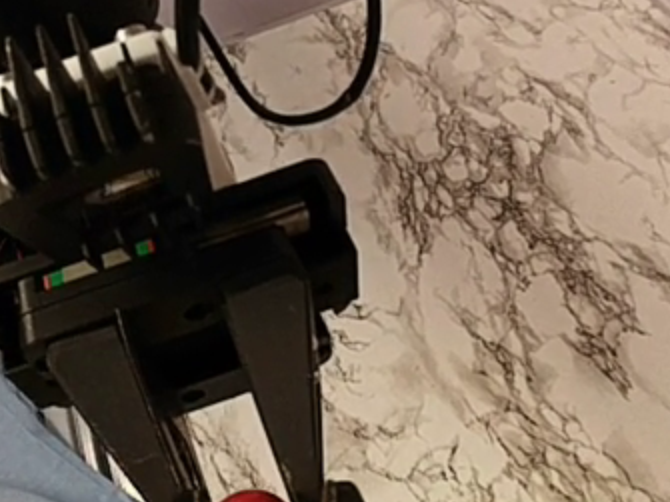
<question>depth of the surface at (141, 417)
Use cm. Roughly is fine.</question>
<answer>Depth: 15 cm.</answer>
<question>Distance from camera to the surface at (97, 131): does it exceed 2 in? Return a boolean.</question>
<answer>True</answer>
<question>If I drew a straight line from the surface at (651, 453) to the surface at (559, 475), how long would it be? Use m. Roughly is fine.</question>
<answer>Roughly 0.07 m.</answer>
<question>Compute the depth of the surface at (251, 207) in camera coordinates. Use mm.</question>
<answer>Its depth is about 174 mm.</answer>
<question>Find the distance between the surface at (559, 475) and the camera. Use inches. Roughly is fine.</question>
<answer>Approximately 18 in.</answer>
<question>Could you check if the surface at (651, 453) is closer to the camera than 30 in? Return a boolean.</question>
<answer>True</answer>
